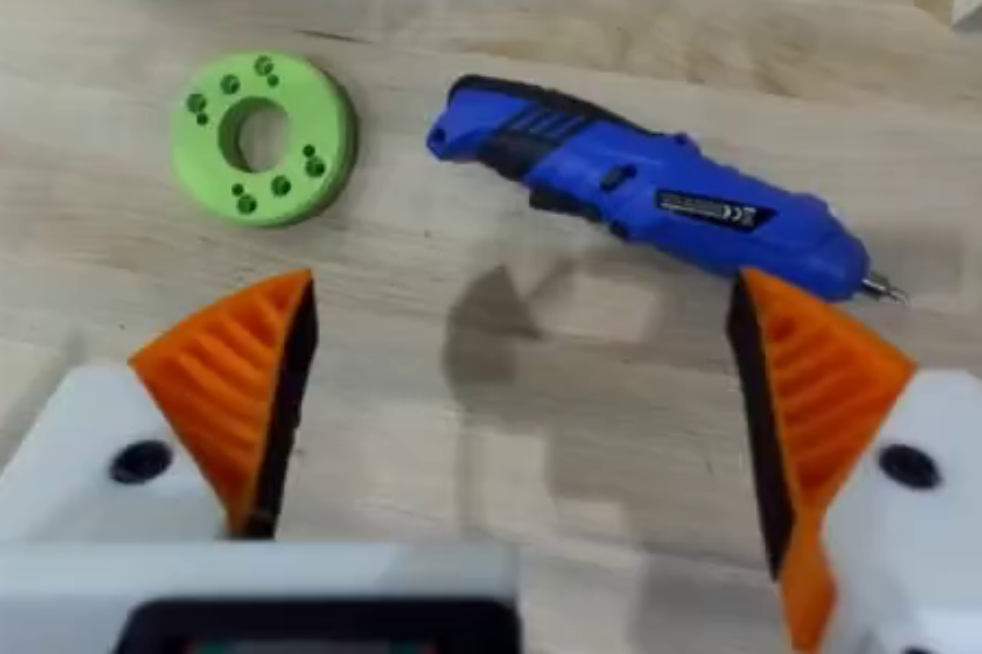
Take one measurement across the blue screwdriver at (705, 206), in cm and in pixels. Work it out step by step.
Actual size ≈ 18.2 cm
Endpoints: (445, 112), (869, 266)
Size in pixels = √((869 - 445)² + (266 - 112)²) = 451 px
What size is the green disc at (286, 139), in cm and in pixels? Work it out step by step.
Actual size ≈ 9.0 cm
Endpoints: (173, 139), (355, 139)
Size in pixels = 355 - 173 = 182 px
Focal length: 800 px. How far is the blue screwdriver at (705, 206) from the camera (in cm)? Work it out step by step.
Distance = focal length × actual size / size in pixels = 800 × 18.2 / 451 = 32.3 cm
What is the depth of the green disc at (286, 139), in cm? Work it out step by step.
Distance = focal length × actual size / size in pixels = 800 × 9.0 / 182 = 39.6 cm
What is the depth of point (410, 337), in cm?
39.8
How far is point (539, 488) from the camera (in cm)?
38.8
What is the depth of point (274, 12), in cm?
41.5
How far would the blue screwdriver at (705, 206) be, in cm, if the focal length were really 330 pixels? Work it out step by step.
Distance = focal length × actual size / size in pixels = 330 × 18.2 / 451 = 13.3 cm
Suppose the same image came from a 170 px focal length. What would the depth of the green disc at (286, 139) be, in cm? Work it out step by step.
Distance = focal length × actual size / size in pixels = 170 × 9.0 / 182 = 8.4 cm
